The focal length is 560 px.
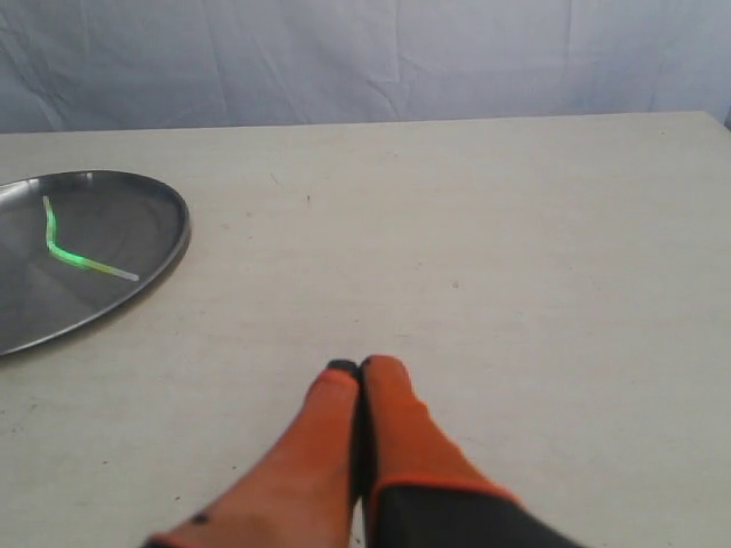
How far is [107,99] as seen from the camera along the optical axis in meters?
0.857

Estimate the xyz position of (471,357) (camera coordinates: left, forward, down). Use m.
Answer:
(-0.068, 0.359, 0.067)

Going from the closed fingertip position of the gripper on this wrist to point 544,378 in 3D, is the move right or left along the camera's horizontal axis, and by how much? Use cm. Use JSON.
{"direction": "right", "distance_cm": 11.0}

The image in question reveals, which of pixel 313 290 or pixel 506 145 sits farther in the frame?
pixel 506 145

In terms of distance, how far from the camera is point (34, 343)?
0.371m

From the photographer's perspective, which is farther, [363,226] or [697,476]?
[363,226]

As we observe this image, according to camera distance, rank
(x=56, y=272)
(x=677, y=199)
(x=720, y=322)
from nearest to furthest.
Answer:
1. (x=720, y=322)
2. (x=56, y=272)
3. (x=677, y=199)

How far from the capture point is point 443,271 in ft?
1.427

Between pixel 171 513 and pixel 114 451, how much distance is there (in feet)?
0.184

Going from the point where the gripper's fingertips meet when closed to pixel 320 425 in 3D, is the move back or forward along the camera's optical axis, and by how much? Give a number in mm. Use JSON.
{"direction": "back", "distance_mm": 33}

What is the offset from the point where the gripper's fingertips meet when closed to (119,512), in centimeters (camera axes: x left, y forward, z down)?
(12.2, 16.4, 9.8)

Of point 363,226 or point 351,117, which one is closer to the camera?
point 363,226

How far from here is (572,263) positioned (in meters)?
0.436

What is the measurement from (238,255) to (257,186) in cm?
12.1

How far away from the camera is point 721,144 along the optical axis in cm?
59.3

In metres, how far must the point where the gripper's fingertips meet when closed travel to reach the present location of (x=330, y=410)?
0.029

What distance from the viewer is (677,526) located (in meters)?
0.265

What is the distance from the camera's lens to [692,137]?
610 millimetres

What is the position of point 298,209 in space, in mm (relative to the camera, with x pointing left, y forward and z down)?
(61, 525, -40)

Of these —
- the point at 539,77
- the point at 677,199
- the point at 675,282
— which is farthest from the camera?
the point at 539,77

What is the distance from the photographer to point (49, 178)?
567 mm

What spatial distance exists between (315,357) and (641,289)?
23.7 centimetres

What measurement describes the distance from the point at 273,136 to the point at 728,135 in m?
0.503

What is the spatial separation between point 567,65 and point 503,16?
0.372 feet

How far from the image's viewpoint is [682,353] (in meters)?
0.354

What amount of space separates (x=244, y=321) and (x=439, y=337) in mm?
136

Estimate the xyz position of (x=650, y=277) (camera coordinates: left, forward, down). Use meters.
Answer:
(-0.210, 0.417, 0.019)
